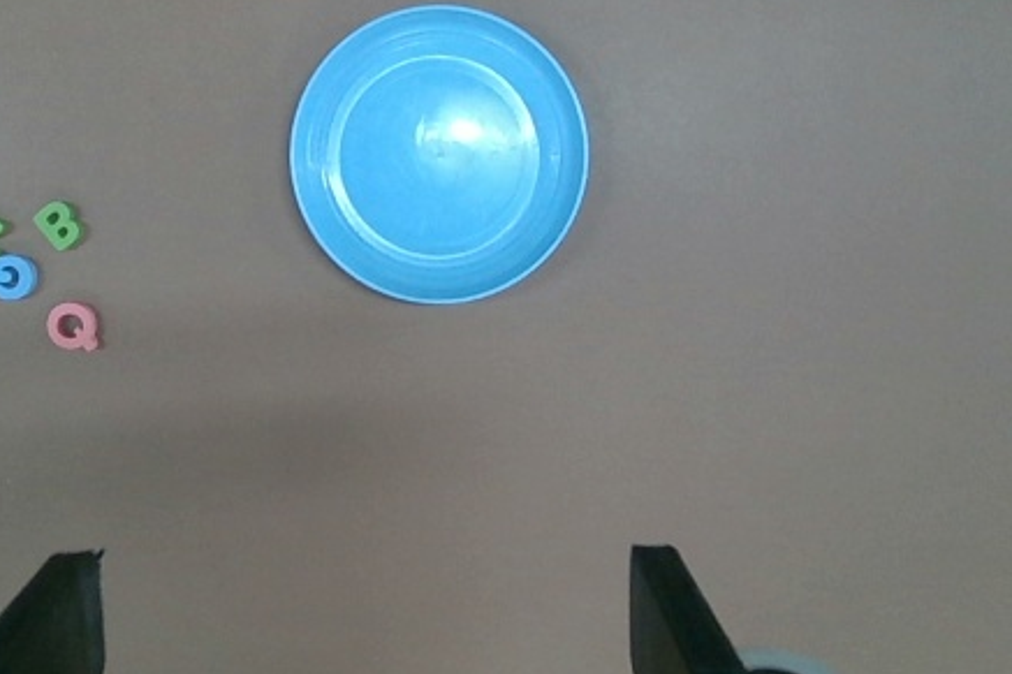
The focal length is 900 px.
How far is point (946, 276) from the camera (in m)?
0.617
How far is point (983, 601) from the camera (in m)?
0.630
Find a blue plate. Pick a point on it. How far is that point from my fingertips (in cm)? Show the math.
Where the fingertips would meet: at (365, 564), depth ≈ 16.4 cm
Blue plate: at (436, 135), depth ≈ 61.2 cm
Ahead = object depth - fingertip depth = 61.2 - 16.4 = 44.8 cm
Right of the fingertips ≈ 1.9 cm
Down from the fingertips ≈ -12.9 cm
Total distance = √(ahead² + right² + down²) = √(44.8² + 1.9² + (-12.9)²) = 46.7 cm
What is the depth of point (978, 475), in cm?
62.5
